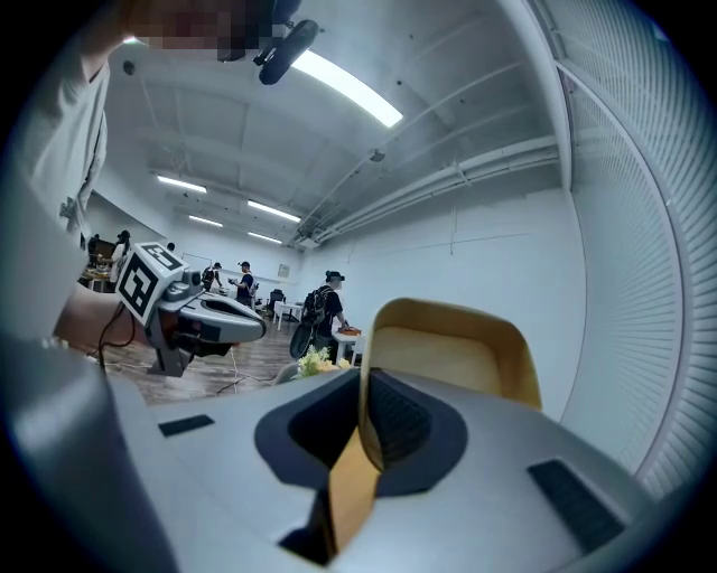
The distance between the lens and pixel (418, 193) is 200.1 centimeters.
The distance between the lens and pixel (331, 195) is 367.8 centimeters.
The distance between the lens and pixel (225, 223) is 510.3 centimeters.
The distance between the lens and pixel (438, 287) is 201.2 centimeters.
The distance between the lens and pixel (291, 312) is 680.7 centimeters.
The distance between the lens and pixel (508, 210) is 142.4 centimeters.
